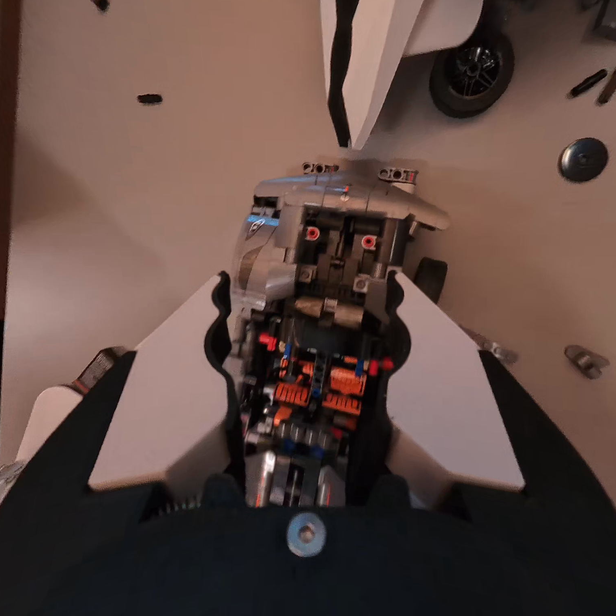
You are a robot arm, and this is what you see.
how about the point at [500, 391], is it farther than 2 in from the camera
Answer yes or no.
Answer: Yes
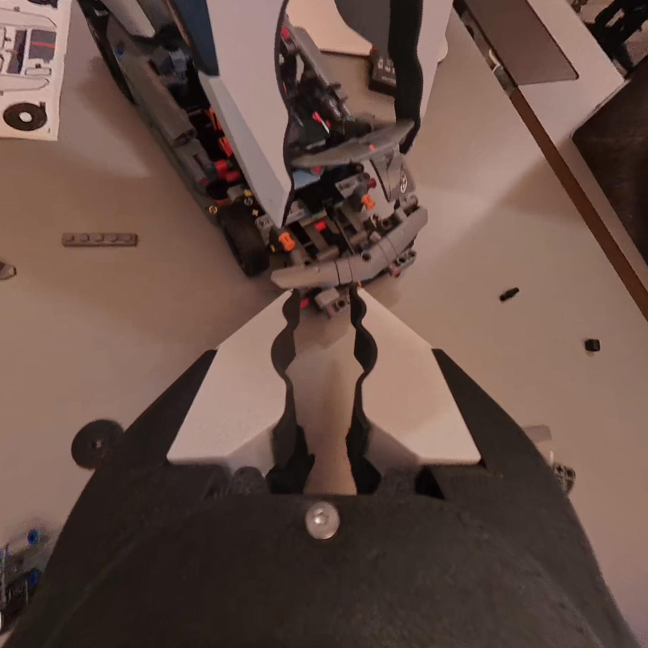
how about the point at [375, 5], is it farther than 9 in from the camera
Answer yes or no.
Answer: No
